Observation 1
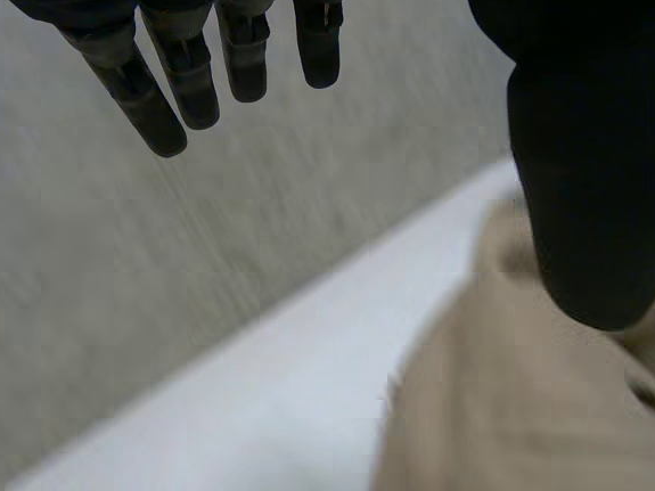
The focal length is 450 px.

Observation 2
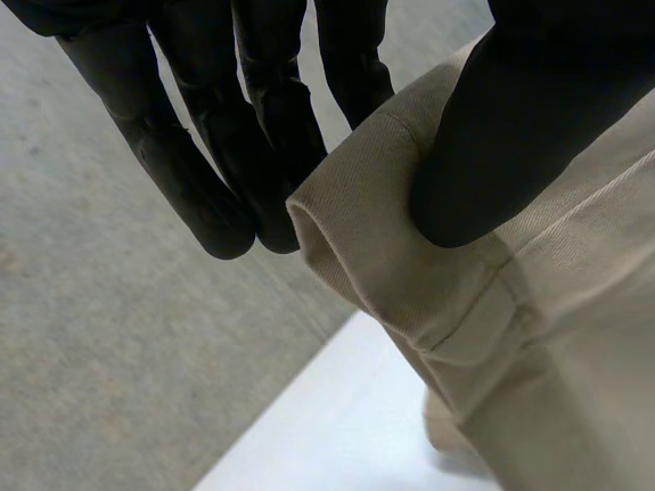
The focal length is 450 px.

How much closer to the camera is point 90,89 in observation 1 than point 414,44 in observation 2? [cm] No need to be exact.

29 cm

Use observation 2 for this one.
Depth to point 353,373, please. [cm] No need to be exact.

~65 cm

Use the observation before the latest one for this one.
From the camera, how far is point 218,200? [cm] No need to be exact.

~67 cm

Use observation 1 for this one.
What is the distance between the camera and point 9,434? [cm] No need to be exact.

~56 cm

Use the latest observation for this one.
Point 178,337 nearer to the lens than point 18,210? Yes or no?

no

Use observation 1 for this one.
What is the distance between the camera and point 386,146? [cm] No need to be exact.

~82 cm

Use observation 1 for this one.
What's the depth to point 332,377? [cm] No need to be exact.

~52 cm

